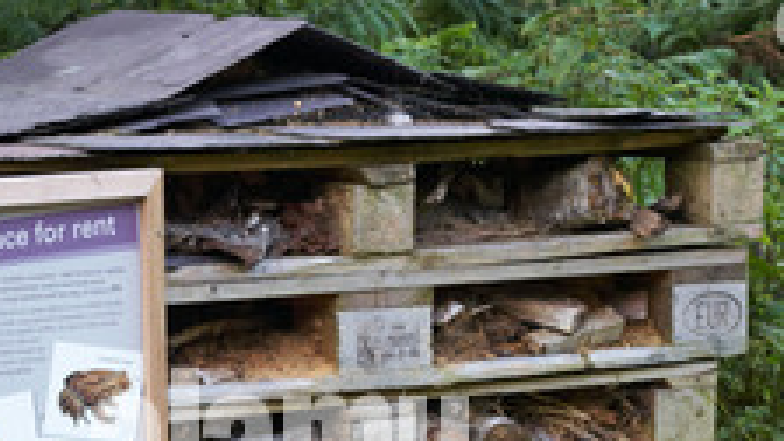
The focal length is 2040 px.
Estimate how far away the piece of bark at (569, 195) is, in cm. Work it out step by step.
Edges: (517, 202), (633, 191)
Actual size ≈ 28.6 cm
Size in the image = √((633 − 517)² + (202 − 191)²) = 117 px
Distance from the camera = focal length × actual size ÷ size in the image = 2040 × 28.6 ÷ 117 = 498.7 cm
